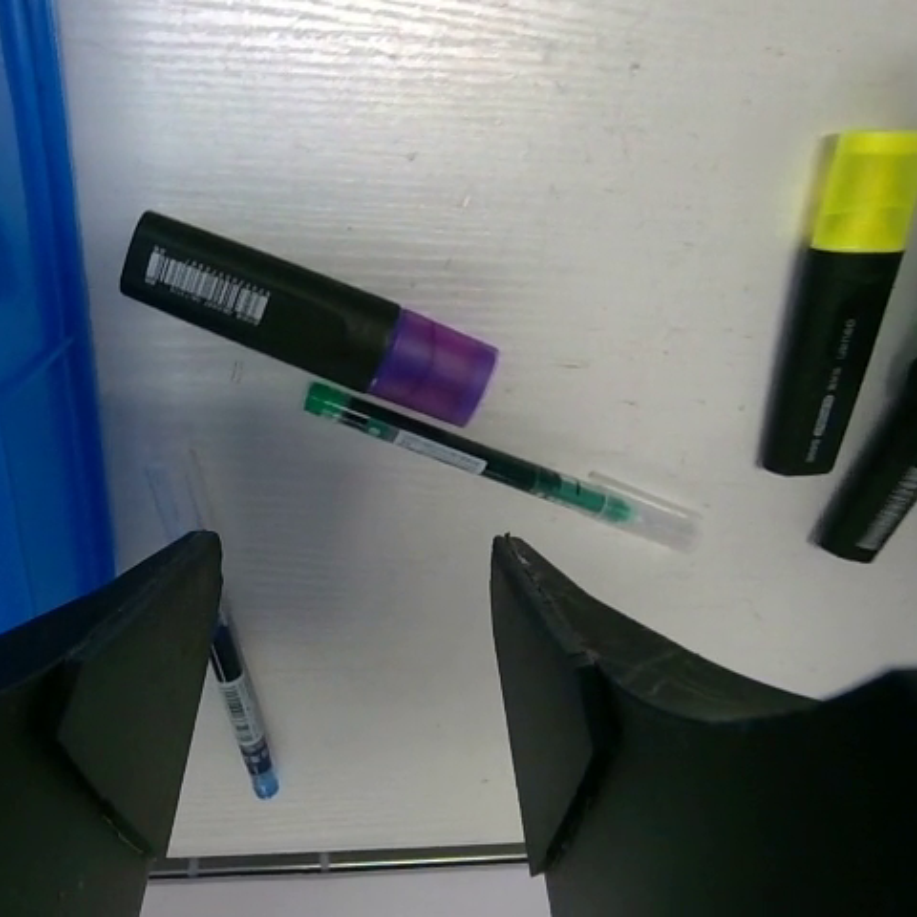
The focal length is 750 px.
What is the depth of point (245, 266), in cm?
20.0
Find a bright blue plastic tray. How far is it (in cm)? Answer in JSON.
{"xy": [4, 463], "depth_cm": 13.9}
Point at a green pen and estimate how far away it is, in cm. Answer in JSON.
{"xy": [608, 501], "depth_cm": 24.8}
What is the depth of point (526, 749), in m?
0.112
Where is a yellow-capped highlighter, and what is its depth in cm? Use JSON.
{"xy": [875, 170], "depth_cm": 20.5}
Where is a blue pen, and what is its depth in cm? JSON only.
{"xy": [237, 696], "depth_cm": 26.1}
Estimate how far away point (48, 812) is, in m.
0.075
